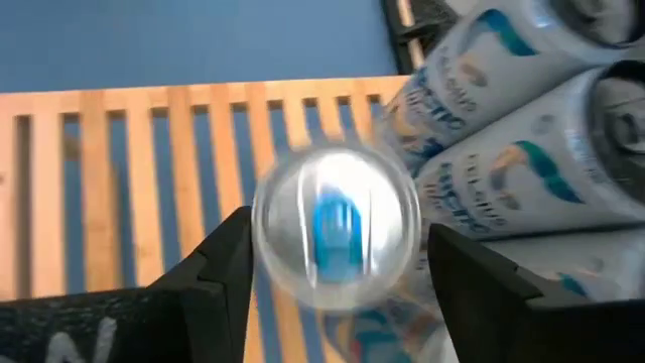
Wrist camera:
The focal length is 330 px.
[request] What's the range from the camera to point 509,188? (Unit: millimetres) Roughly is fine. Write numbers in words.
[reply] One hundred thirty-one millimetres.
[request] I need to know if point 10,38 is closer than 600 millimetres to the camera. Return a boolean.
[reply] True
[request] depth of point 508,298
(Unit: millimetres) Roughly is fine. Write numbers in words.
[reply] Sixty-five millimetres.
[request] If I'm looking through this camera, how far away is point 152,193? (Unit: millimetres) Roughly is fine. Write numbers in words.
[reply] Two hundred eleven millimetres.
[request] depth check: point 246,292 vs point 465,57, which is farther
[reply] Point 465,57.
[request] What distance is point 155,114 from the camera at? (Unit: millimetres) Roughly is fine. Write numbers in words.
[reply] Two hundred twenty-seven millimetres.
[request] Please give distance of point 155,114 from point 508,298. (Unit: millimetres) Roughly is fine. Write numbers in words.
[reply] Two hundred thirty-six millimetres.
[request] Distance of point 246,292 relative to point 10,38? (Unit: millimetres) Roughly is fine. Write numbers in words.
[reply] Four hundred seventy millimetres.
